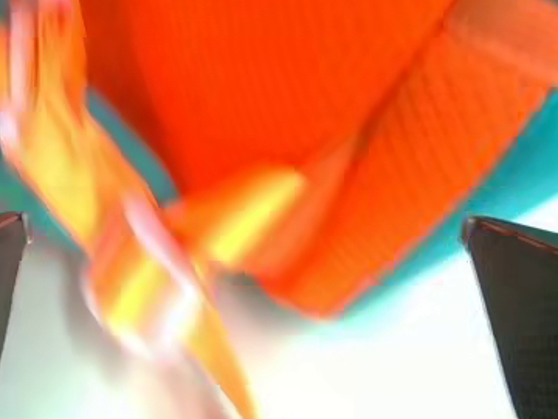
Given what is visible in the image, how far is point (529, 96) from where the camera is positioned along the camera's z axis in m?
0.111

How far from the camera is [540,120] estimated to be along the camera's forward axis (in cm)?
11.3

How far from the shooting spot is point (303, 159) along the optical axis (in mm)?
131

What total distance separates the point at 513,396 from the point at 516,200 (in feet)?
0.162

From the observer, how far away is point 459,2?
10.4 centimetres

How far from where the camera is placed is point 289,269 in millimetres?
153

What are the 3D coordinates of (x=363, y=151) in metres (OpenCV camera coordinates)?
(0.017, -0.012, 0.125)

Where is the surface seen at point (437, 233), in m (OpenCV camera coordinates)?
(0.033, 0.005, 0.134)

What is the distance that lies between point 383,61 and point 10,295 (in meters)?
0.076

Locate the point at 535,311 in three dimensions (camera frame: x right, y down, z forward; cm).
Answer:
(3.5, 1.4, 8.7)

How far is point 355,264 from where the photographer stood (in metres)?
0.146

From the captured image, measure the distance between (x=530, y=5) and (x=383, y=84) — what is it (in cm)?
2.7

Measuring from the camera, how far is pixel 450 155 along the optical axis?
12.0cm

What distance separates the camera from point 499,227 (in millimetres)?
98

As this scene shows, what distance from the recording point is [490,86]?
0.110 m

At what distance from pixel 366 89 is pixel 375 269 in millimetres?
47
